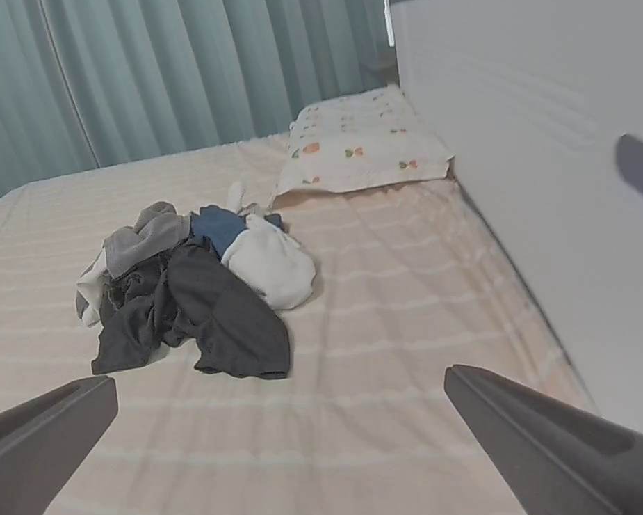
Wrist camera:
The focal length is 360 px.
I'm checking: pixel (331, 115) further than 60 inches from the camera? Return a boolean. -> false
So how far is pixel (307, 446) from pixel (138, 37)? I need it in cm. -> About 186.2 centimeters.
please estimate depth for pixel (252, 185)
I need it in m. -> Its depth is about 0.994 meters.
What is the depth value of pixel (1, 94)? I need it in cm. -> Estimated at 154.7 centimeters.
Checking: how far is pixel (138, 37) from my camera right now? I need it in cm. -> Approximately 141.6 centimeters.
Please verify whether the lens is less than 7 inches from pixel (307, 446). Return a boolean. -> false
